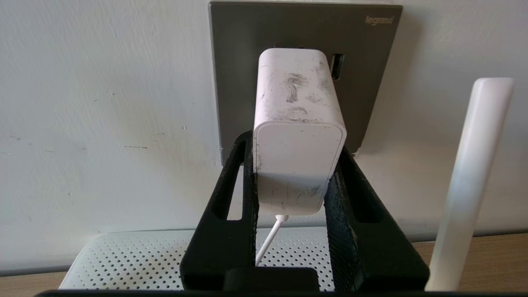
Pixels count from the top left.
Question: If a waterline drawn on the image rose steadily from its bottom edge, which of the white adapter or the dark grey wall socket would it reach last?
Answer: the dark grey wall socket

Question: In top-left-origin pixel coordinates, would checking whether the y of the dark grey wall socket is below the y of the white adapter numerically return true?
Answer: yes

